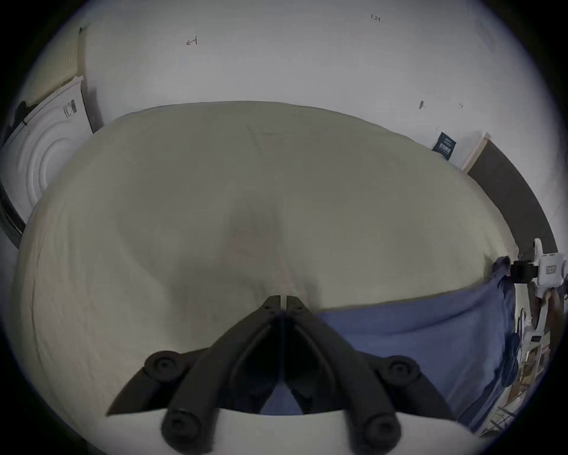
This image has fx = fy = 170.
camera range to the point at (233, 117): 349 millimetres.
the point at (405, 109) vs the point at (176, 117) farther: The point at (405, 109).
the point at (214, 101) depth estimate: 503 millimetres.
distance the point at (405, 109) to the point at (284, 101): 543 millimetres.
camera range to the point at (198, 121): 333 millimetres.
depth to the point at (389, 149): 369 millimetres.
est. distance the point at (389, 149) to the point at (198, 121): 510 millimetres.
depth to the point at (284, 101): 526 millimetres.
